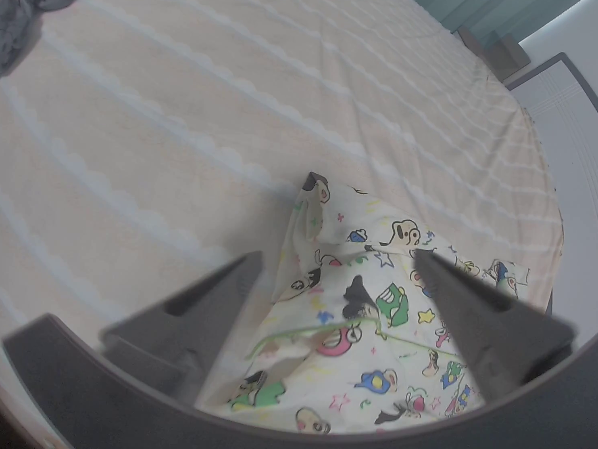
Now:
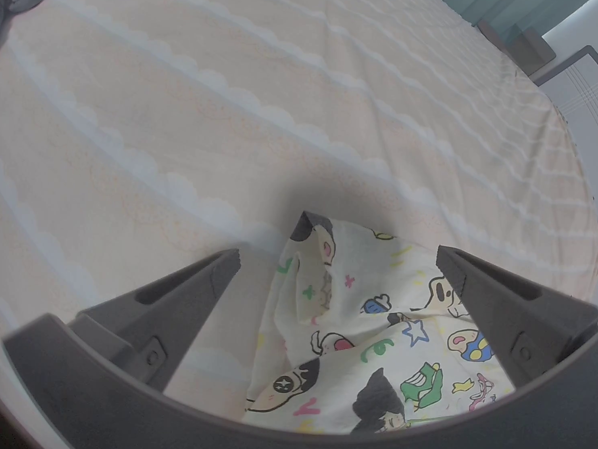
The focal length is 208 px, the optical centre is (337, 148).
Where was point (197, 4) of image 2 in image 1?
[224, 23]
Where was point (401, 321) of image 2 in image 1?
[374, 250]
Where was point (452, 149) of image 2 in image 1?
[415, 139]
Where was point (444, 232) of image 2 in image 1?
[405, 197]
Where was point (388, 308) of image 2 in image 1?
[365, 239]
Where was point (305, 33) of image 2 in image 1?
[306, 50]
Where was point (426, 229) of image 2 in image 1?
[391, 192]
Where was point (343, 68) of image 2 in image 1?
[334, 78]
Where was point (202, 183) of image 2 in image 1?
[246, 153]
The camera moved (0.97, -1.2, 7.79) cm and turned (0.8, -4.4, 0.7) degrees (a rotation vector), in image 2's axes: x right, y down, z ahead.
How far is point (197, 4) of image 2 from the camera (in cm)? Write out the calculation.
Match in image 1: (224, 23)
Lens distortion: too large to triangulate
Depth: about 15.7 cm
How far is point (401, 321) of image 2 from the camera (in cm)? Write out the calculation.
Match in image 1: (374, 250)
Lens distortion: too large to triangulate
Depth: about 11.1 cm
